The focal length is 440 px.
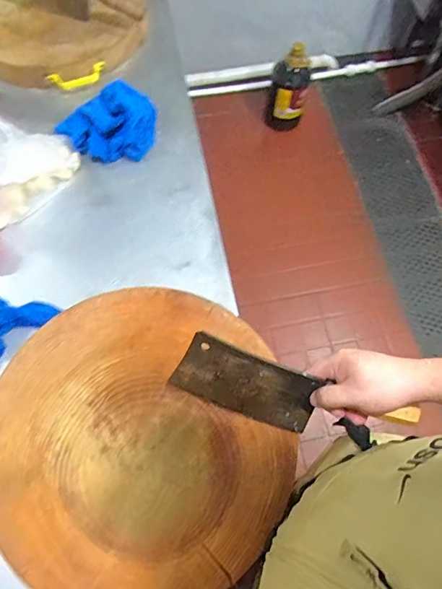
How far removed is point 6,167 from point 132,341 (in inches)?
12.40

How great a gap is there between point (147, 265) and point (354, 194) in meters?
1.299

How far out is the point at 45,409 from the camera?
1.837 ft

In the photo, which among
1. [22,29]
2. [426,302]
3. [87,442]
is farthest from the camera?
[426,302]

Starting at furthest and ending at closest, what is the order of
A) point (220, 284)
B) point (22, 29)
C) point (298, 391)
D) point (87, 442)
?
point (22, 29) > point (220, 284) > point (87, 442) > point (298, 391)

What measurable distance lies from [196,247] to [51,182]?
0.945 feet

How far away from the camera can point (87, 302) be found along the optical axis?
605 millimetres

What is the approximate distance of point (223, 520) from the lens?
0.518 m

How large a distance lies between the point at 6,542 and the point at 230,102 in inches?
67.19

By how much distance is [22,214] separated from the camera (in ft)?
2.524

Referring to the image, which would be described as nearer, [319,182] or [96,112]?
[96,112]

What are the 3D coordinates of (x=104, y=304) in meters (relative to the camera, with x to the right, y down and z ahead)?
(-0.161, 0.013, 0.607)

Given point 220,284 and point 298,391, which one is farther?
point 220,284

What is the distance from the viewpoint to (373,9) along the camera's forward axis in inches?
71.16

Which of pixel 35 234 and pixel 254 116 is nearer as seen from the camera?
pixel 35 234

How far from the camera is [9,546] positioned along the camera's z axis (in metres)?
0.499

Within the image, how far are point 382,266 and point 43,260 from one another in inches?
55.87

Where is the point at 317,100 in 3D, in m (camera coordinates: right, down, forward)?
(0.395, -0.795, 1.805)

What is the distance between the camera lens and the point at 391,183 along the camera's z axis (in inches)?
74.98

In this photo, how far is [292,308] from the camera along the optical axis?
171.3 centimetres

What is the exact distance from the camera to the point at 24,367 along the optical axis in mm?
573

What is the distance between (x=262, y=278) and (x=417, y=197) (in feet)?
2.522

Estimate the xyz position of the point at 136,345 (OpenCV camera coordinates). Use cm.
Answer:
(-11.5, 6.9, 59.4)
